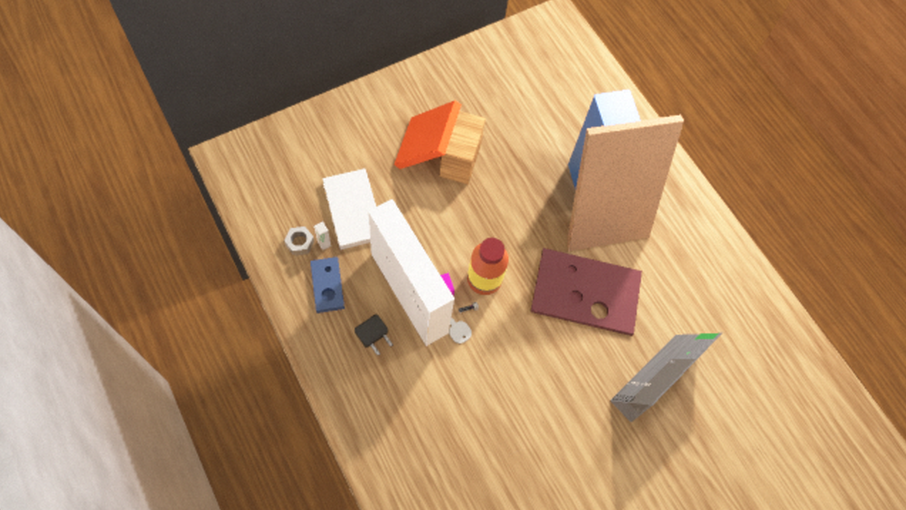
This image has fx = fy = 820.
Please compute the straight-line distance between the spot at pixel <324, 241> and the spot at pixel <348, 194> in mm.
79

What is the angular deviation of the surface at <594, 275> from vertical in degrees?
90

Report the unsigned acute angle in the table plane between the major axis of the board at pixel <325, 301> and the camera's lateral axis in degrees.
79

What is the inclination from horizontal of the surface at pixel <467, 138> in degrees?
0

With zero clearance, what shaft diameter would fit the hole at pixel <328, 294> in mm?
18

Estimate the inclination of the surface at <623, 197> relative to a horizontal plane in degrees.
75

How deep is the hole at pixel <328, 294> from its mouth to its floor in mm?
9

